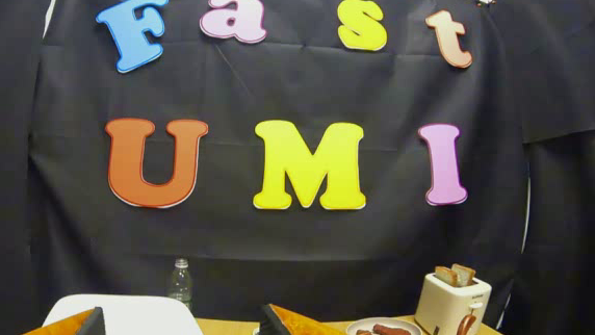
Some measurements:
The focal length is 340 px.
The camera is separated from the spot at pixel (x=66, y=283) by 77.3cm.
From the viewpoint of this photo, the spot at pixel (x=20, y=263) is 68.6cm away.
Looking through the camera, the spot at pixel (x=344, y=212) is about 97.7cm away.
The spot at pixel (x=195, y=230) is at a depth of 88.1cm.
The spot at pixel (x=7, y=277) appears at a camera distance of 63.3cm.
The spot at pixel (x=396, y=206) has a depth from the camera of 97.7cm.
